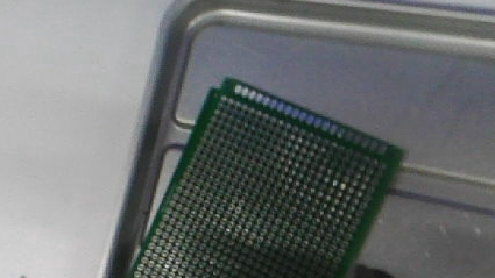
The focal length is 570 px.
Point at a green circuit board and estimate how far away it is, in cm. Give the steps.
Pixel: (261, 228)
Edge pixels: (167, 192), (344, 276)
Span in pixels = sqrt((344 - 167)**2 + (276 - 192)**2) = 196 px
Actual span ~ 6.1 cm
Depth = focal length * actual span / span in pixels = 570 * 6.1 / 196 = 17.7 cm
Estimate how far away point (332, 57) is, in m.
0.187
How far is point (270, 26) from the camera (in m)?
0.194
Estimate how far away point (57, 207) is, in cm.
20.5
